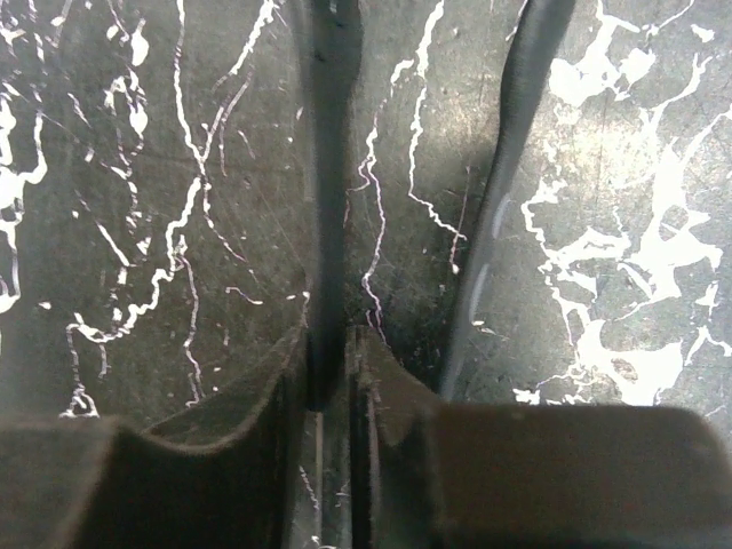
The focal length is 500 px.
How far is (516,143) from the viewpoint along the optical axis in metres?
0.137

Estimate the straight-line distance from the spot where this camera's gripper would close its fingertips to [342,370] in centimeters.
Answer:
1.7

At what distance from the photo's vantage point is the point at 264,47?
0.147 metres

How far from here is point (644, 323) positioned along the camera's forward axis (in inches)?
5.43

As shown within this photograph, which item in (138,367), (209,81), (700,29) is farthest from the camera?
(138,367)

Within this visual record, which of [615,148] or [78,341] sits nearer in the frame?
[615,148]

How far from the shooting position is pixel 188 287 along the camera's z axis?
16.9 centimetres

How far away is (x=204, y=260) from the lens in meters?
0.166

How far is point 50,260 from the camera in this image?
0.180m

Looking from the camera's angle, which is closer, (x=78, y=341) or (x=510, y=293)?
(x=510, y=293)

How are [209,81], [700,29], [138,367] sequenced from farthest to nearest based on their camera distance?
[138,367]
[209,81]
[700,29]

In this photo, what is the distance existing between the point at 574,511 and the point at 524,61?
0.128m

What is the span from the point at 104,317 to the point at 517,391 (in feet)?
0.480

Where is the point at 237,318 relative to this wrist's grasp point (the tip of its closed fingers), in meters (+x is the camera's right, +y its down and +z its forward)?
(-0.032, -0.004, 0.018)

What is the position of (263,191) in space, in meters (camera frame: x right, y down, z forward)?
(-0.032, -0.026, 0.156)

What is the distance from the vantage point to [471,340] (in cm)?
15.0

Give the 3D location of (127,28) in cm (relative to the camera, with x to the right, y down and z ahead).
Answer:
(-7.6, -7.9, 15.6)

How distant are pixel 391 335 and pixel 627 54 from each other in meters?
0.099

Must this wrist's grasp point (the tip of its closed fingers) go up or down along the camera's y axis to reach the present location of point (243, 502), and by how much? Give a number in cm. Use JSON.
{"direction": "down", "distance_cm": 2.0}

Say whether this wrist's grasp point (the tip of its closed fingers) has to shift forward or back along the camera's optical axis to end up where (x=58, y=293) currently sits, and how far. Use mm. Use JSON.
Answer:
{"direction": "forward", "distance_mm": 33}

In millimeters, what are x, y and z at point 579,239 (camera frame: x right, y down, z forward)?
(59, -10, 138)

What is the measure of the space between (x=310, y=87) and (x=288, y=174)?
0.086ft

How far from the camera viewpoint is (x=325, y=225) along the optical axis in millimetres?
153

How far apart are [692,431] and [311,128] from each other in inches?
5.22

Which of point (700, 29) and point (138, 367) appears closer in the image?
point (700, 29)

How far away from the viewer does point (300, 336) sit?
0.494 ft
